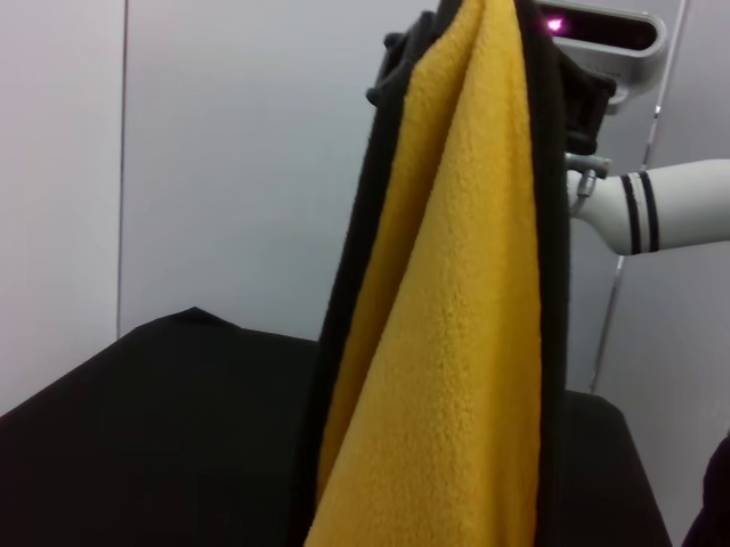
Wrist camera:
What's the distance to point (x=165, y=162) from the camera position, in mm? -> approx. 774 mm
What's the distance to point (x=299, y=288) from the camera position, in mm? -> approx. 824 mm
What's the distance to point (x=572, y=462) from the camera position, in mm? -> approx. 627 mm
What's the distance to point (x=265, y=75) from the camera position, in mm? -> approx. 744 mm
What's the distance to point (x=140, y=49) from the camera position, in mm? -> approx. 736 mm
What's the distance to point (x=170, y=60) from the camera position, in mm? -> approx. 739 mm
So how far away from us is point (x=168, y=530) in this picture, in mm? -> approx. 487 mm
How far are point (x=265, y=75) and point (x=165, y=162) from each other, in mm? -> approx. 147 mm
